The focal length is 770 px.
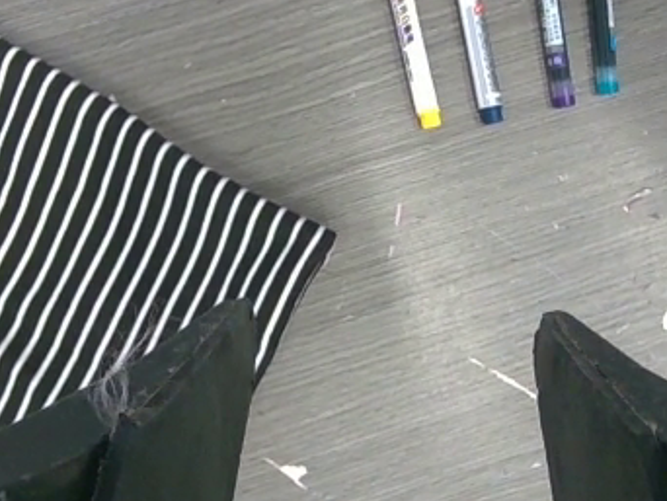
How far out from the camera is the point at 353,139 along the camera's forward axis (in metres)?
0.348

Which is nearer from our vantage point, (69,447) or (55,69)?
(69,447)

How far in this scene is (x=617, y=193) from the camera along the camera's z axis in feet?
1.142

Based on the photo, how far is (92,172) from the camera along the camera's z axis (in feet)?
1.108

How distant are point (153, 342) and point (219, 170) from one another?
81mm

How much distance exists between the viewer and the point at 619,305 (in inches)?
13.84

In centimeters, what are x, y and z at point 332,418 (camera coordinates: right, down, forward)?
(0.0, 7.7, 35.6)

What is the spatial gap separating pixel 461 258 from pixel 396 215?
0.117ft

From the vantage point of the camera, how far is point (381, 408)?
1.167 ft

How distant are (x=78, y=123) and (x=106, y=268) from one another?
0.207 feet

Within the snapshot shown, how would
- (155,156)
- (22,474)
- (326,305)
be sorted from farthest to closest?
(326,305), (155,156), (22,474)

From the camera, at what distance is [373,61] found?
0.345 meters

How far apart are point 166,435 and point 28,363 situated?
27.0 centimetres

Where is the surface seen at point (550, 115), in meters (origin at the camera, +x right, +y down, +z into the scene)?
(0.101, -0.062, 0.346)

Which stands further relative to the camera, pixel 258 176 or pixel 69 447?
pixel 258 176

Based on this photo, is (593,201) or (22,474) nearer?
(22,474)

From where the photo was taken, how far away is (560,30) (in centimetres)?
33.5

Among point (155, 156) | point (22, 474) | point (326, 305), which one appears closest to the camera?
point (22, 474)

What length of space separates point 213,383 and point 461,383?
0.247 meters

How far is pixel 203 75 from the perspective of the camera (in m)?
0.347

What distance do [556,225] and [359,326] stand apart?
0.103 m

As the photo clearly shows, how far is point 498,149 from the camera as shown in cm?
34.7

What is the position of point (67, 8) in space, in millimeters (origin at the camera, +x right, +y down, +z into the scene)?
(-118, -108, 345)
